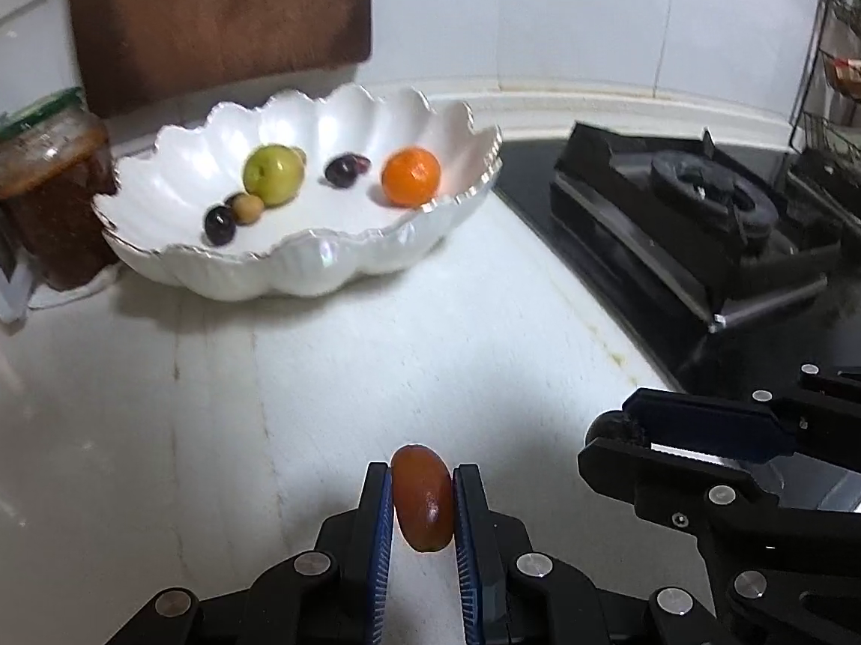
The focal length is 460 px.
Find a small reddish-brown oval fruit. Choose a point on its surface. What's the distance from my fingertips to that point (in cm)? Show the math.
Where the fingertips would meet: at (421, 479), depth ≈ 13.1 cm
Small reddish-brown oval fruit: at (423, 509), depth ≈ 11.2 cm
Forward = object depth − fingertip depth = 11.2 − 13.1 = -1.9 cm
Right of the fingertips ≈ 0.1 cm
Down from the fingertips ≈ 0.3 cm
Total distance = √(forward² + right² + down²) = √((-1.9)² + 0.1² + 0.3²) = 1.9 cm
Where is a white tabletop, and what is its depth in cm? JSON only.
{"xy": [142, 450], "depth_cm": 19.9}
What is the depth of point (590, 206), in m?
0.335
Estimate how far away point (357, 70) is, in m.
0.390
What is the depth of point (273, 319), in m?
0.262
